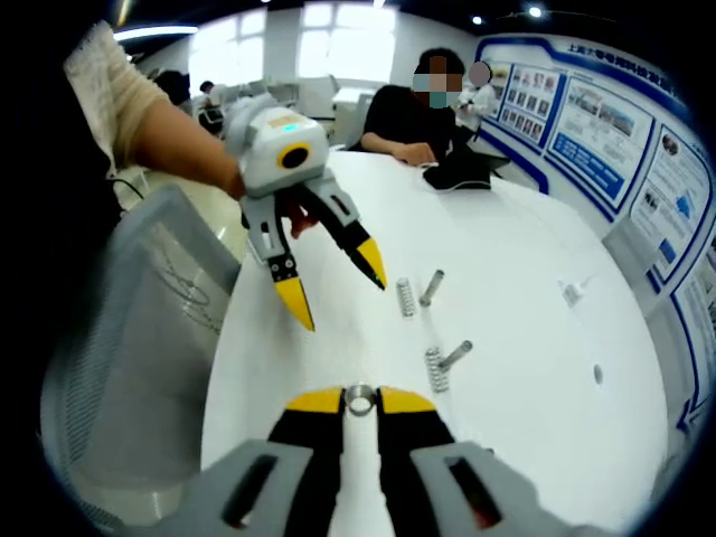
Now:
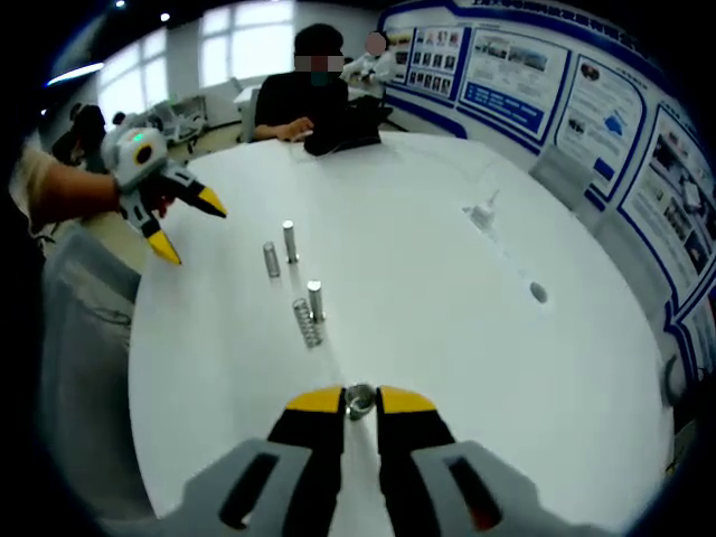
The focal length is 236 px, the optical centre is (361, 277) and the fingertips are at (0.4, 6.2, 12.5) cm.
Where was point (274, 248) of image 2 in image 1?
[409, 285]
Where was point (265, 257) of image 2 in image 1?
[397, 293]
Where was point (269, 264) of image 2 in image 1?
[400, 300]
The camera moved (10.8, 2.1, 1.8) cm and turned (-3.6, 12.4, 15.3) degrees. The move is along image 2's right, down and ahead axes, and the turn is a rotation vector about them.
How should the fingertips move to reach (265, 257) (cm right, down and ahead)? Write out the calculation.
Match in image 1: (397, 293)
Lens distortion: too large to triangulate
Depth: about 28.3 cm
Right of the camera: about -12.3 cm
Down from the camera: about -2.5 cm
From the fingertips = (right, down, depth) - fingertips = (-12.3, -2.5, 28.3) - (0.4, 6.2, 12.5) = (-12.7, -8.7, 15.8) cm
Between the fingers? no
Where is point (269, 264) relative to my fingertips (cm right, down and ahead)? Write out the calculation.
Match in image 1: (400, 300)
Lens distortion: too large to triangulate
Depth: about 27.5 cm
Right of the camera: about -11.4 cm
Down from the camera: about -1.6 cm
From the fingertips = (right, down, depth) - fingertips = (-11.4, -1.6, 27.5) - (0.4, 6.2, 12.5) = (-11.8, -7.8, 15.0) cm
Between the fingers? no
